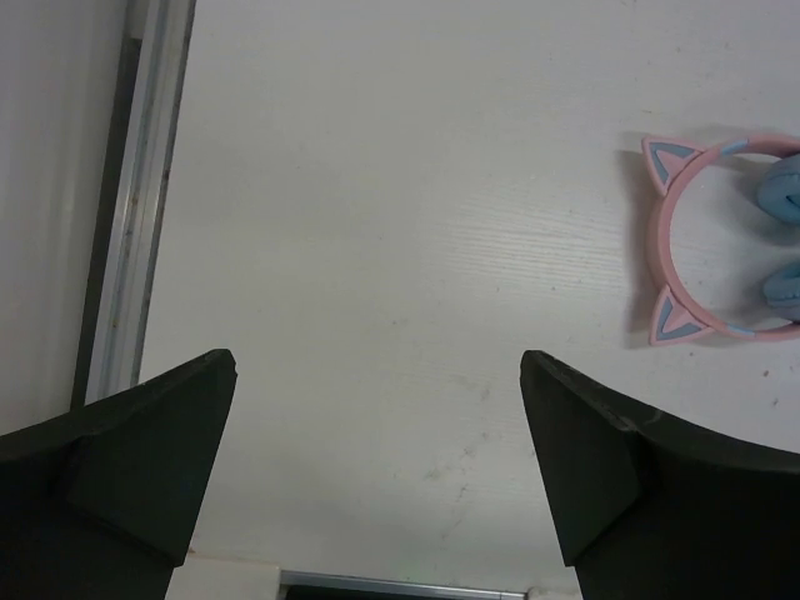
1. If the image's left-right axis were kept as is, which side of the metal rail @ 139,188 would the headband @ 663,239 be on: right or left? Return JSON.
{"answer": "right"}
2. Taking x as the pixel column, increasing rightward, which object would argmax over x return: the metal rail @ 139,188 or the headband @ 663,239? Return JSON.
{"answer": "the headband"}
